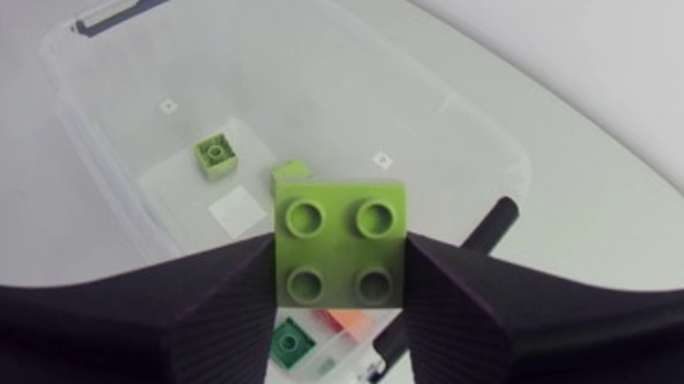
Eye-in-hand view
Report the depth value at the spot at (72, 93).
Depth: 0.203 meters.

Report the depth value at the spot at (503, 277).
Depth: 0.065 meters.

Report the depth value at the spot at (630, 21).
Depth: 0.408 meters.

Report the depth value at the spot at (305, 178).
Depth: 0.371 meters.

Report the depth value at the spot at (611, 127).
Depth: 0.521 meters.

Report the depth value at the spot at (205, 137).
Depth: 0.415 meters.

